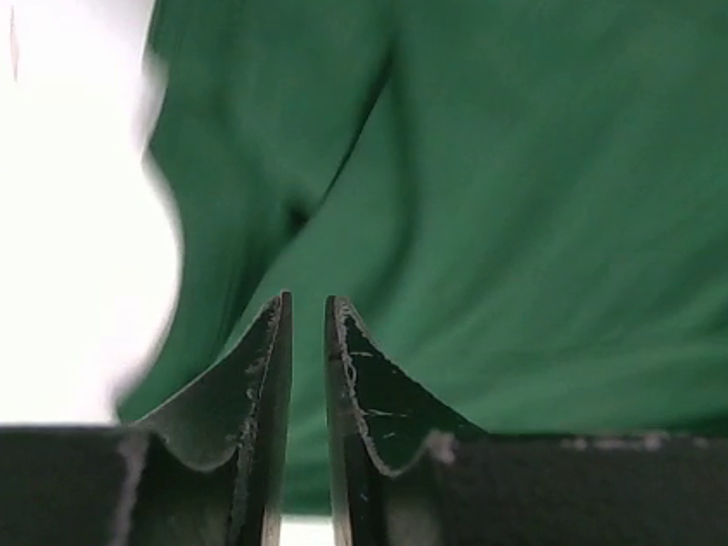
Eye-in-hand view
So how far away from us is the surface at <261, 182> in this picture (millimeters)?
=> 263 mm
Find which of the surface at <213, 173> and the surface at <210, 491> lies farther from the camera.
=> The surface at <213, 173>
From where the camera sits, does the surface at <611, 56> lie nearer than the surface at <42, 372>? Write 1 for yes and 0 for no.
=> 1
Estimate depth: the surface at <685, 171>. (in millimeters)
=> 258 mm
